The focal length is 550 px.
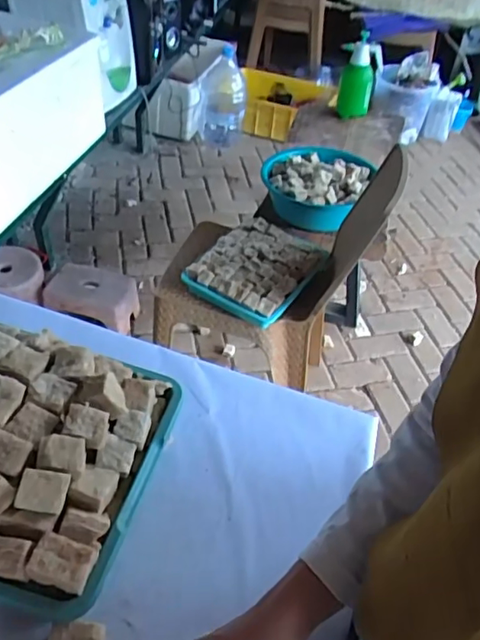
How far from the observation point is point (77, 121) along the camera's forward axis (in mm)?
1768

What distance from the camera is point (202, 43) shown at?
103.78 inches

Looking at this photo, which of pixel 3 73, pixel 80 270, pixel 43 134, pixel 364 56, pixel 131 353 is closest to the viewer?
pixel 131 353

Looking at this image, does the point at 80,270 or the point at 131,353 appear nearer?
the point at 131,353

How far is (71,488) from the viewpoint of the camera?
484 mm

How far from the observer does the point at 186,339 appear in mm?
1825

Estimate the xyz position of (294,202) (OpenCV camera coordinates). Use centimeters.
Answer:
(14.8, -32.1, 151.8)

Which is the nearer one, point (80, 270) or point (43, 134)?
point (43, 134)

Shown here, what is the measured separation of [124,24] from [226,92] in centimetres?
86.2

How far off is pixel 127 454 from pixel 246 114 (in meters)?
2.494

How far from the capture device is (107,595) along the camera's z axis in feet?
1.574

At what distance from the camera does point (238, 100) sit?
2736 mm

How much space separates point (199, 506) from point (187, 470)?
5.0 cm

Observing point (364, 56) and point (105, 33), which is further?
point (364, 56)

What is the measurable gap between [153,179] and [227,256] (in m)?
1.212

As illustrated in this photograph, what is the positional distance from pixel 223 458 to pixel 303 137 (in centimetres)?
166.5

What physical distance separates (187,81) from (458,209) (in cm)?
138.0

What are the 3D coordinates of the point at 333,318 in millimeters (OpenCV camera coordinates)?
(330, -6, 1951)

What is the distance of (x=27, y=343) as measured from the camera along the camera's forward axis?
0.567 m

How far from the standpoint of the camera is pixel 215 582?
52.1 centimetres

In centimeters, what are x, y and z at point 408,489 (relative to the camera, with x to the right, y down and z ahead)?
(12.5, 12.6, 40.9)

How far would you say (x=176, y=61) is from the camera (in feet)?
8.038

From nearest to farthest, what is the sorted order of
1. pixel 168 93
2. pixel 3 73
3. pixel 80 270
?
pixel 3 73 → pixel 80 270 → pixel 168 93
